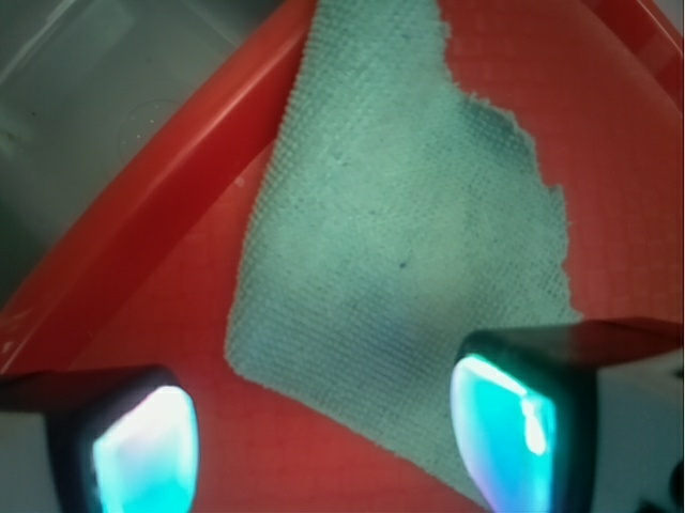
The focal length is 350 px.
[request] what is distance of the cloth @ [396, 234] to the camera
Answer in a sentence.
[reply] Its depth is about 8.7cm.
